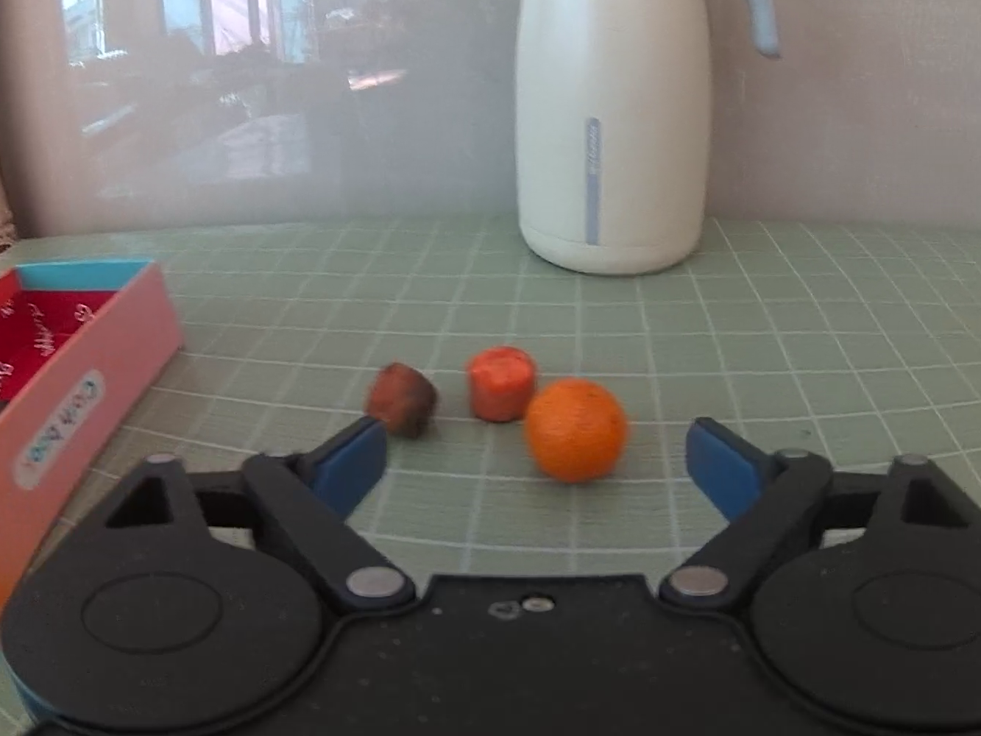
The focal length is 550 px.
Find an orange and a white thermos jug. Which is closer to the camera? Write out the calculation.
Orange: pixel (578, 425), depth ≈ 19.0 cm
White thermos jug: pixel (615, 52), depth ≈ 28.6 cm
Comparison: 19.0 < 28.6
Closer: orange
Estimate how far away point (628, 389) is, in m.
0.26
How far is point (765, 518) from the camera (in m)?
0.07
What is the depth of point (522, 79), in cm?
32.7
